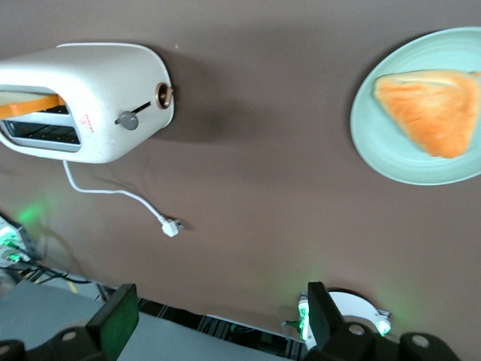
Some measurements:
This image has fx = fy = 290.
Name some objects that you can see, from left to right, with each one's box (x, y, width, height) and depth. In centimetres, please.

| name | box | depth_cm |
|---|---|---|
| toasted bread slice | [0, 91, 65, 29] | 32.1 |
| white toaster | [0, 43, 174, 120] | 35.0 |
| light blue plate | [350, 27, 131, 158] | 40.5 |
| toasted bread slice | [374, 70, 105, 89] | 33.1 |

